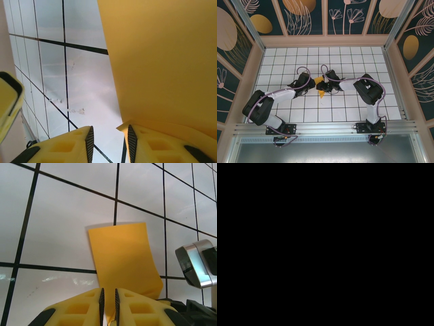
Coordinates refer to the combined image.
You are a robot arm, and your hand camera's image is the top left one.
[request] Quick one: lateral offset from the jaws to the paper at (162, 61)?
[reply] From here, 1.1 inches right.
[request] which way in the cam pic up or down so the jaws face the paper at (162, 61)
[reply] Camera frame says up.
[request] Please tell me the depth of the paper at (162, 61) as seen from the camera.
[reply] Looks like 2.8 inches.
